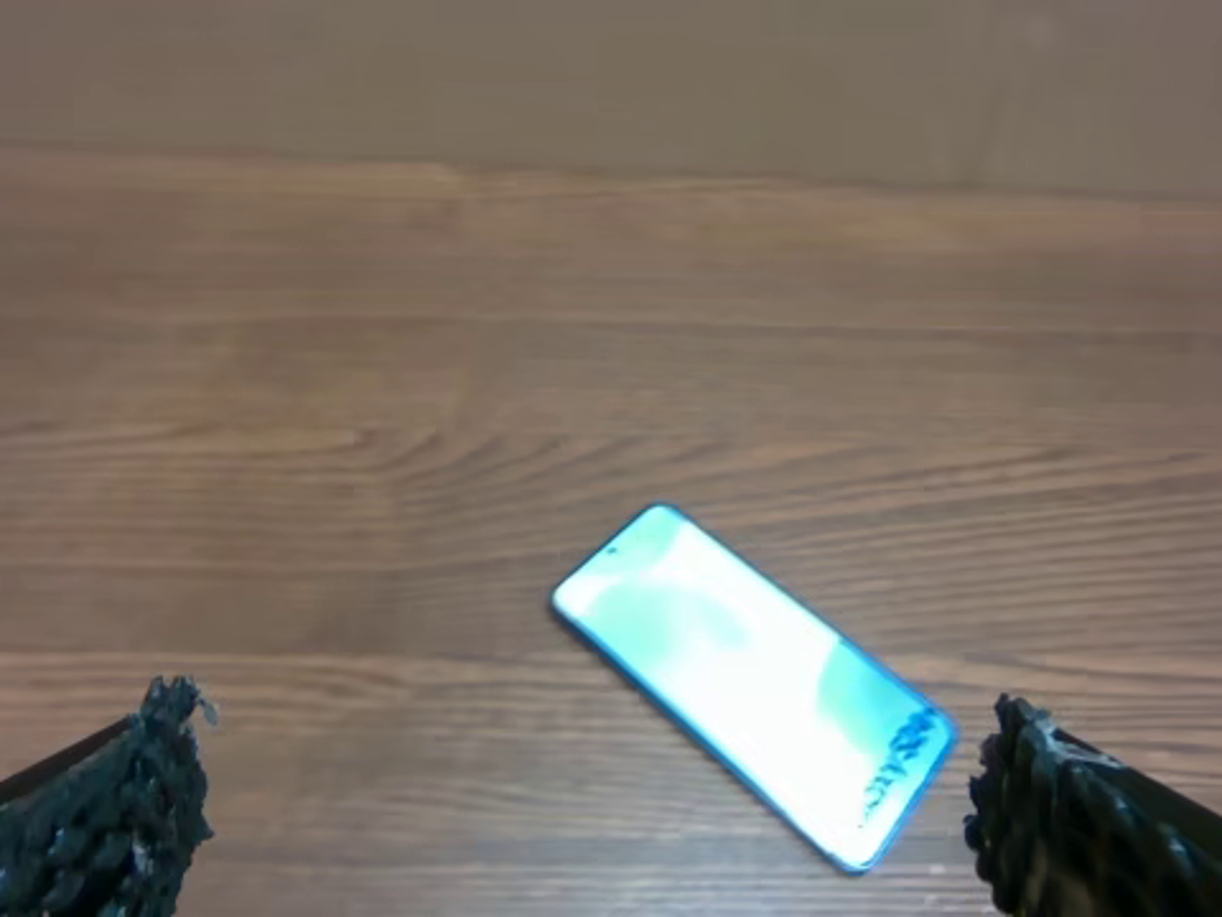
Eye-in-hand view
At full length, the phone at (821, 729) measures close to 6.2 inches.
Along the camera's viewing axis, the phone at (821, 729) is 12.5 inches out.
